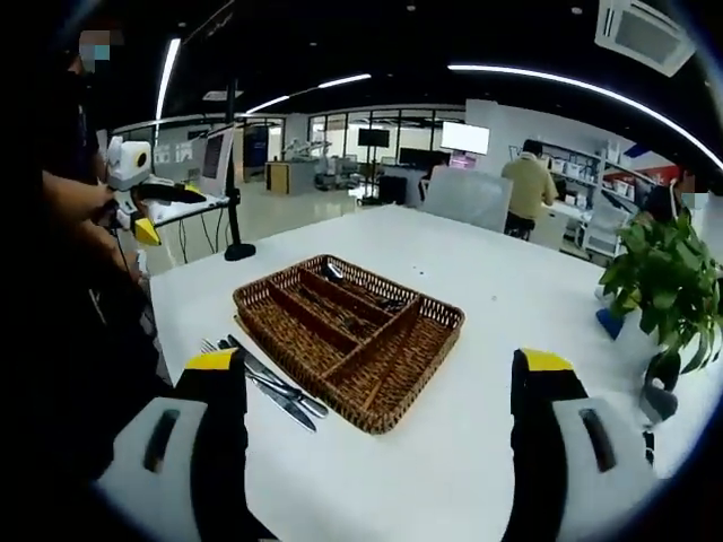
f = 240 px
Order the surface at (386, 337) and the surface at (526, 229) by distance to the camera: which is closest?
The surface at (386, 337)
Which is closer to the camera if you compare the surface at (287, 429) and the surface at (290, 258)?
The surface at (287, 429)
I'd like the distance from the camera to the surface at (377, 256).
699 millimeters
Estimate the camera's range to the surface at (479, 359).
347 millimeters
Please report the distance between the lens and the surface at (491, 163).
4710 millimeters
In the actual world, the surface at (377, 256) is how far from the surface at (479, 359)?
424 millimeters
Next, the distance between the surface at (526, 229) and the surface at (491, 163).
3444 millimeters
